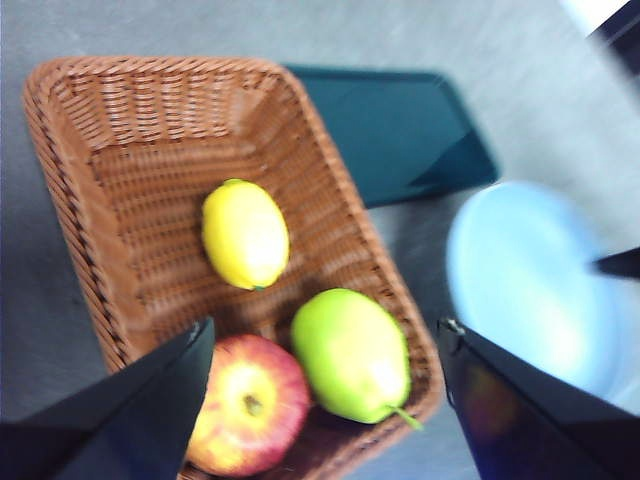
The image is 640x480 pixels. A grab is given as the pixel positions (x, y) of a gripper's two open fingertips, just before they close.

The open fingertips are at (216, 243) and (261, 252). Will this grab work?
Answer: No

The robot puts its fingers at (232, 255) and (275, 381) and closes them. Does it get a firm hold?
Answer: No

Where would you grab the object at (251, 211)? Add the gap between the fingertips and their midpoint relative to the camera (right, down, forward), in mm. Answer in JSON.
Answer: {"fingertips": [[185, 238], [288, 256]], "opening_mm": 74, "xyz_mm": [-62, 5, 319]}

